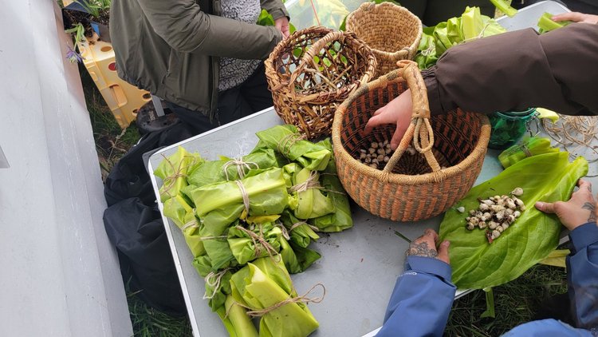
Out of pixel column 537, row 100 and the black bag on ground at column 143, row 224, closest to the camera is pixel column 537, row 100.
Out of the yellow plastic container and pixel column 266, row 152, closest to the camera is pixel column 266, row 152.
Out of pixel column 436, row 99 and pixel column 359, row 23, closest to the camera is pixel column 436, row 99.
